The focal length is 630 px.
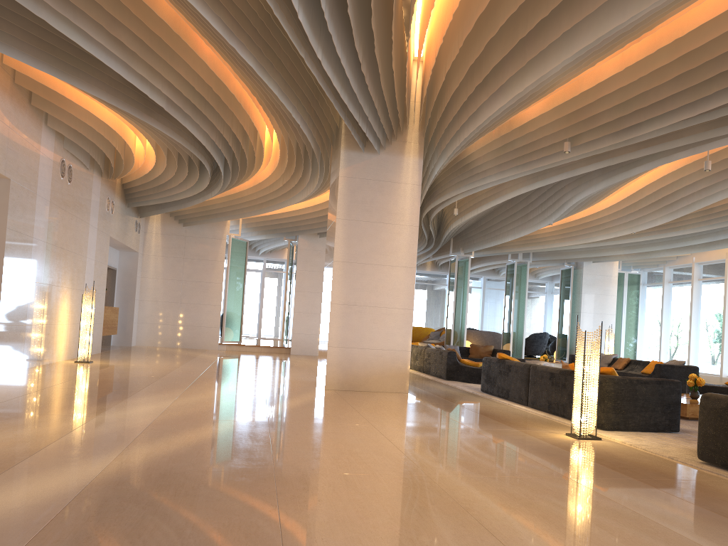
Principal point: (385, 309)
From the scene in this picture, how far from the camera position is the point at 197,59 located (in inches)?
295

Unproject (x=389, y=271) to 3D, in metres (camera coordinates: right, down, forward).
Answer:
(0.06, -0.56, 9.37)

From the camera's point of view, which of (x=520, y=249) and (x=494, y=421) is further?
(x=520, y=249)

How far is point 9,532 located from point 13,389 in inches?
199

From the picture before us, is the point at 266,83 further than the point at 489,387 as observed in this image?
No

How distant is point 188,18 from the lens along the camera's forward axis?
251 inches

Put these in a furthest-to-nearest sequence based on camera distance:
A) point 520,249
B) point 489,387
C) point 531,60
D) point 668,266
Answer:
1. point 668,266
2. point 520,249
3. point 489,387
4. point 531,60

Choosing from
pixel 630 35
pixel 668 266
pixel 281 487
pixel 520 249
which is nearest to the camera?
pixel 281 487

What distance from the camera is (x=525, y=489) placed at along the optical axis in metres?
3.91

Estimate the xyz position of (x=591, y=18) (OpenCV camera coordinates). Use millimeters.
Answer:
(1770, -2497, 5418)

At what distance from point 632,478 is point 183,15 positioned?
19.2 feet

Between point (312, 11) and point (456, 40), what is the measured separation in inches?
65.7

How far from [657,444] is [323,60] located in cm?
491

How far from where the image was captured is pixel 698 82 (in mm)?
6483

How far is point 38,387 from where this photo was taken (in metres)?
7.28

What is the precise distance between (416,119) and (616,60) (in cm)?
327

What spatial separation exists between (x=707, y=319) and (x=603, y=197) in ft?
25.2

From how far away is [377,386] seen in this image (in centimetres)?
930

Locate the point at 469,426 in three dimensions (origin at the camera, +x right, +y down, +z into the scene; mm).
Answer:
(856, 1195, 6448)

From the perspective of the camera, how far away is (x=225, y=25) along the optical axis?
5.77m

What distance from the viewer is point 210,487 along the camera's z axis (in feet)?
11.5

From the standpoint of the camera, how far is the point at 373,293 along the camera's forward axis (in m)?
9.31

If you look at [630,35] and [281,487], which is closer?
[281,487]
